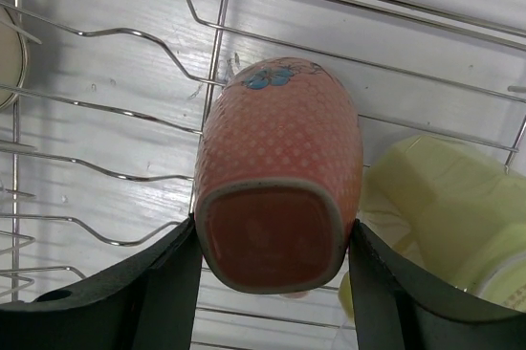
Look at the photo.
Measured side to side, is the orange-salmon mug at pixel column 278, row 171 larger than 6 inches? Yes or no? no
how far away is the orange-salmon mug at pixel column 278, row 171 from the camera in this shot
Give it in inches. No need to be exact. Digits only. 5
